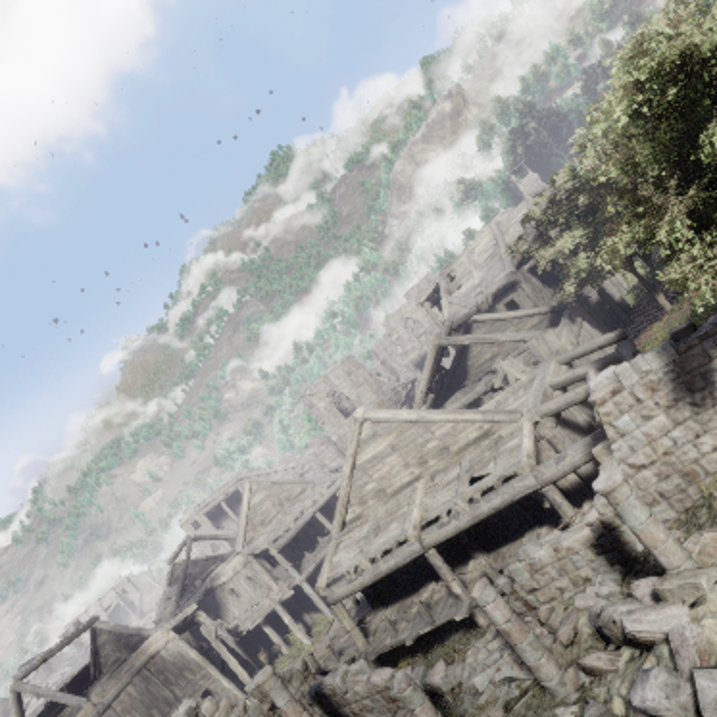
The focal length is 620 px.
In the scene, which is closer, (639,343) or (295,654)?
(639,343)

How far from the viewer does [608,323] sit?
3246cm

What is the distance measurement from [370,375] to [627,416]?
41.4 m

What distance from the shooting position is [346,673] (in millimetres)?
18271

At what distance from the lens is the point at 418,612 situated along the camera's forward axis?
64.7 feet

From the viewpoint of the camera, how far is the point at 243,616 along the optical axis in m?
35.7

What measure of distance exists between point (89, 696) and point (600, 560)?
25455 millimetres

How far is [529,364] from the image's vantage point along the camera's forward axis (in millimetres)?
24903

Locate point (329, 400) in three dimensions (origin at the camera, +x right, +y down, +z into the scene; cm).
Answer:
(-261, 391, 5401)

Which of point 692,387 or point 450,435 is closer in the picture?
point 692,387

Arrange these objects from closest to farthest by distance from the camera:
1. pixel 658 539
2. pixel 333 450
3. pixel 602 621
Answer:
1. pixel 658 539
2. pixel 602 621
3. pixel 333 450

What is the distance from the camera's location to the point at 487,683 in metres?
14.5

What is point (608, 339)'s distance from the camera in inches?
843

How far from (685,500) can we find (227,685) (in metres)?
25.0

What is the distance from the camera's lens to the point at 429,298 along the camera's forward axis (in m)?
44.5

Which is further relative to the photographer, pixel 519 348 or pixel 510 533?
pixel 519 348

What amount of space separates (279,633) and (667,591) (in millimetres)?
30362

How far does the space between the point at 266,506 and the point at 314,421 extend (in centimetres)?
2762

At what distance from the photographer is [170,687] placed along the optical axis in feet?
90.6

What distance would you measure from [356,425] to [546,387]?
632 cm

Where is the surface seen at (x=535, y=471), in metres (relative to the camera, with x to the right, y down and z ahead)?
(4.75, 3.12, 16.56)

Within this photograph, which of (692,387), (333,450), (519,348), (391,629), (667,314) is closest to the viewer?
(692,387)

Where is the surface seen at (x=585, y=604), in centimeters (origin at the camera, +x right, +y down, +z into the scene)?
(502, 550, 1338)
